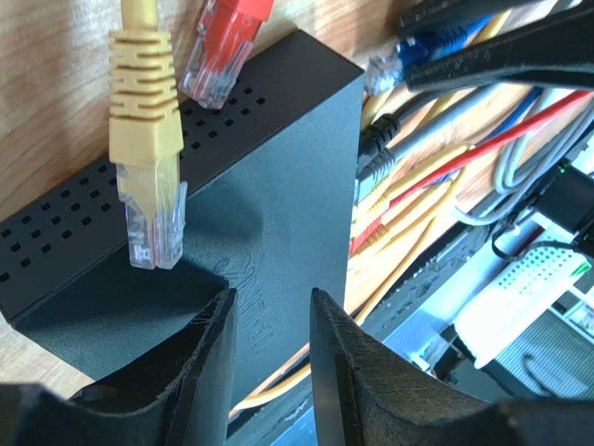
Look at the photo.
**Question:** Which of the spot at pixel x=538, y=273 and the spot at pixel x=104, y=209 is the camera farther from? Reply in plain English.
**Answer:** The spot at pixel x=538, y=273, it's more distant.

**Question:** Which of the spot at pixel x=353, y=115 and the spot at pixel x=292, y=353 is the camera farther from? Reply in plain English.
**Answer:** The spot at pixel x=292, y=353, it's more distant.

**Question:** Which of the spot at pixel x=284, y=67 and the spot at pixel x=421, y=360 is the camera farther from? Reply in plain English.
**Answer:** The spot at pixel x=421, y=360, it's more distant.

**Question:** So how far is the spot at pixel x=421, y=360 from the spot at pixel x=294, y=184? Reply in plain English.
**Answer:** Close to 36.2 inches.

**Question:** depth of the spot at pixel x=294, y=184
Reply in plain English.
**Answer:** 5.4 inches or so.

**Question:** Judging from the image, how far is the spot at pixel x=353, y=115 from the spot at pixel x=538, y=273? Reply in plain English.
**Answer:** The distance is about 35.0 inches.

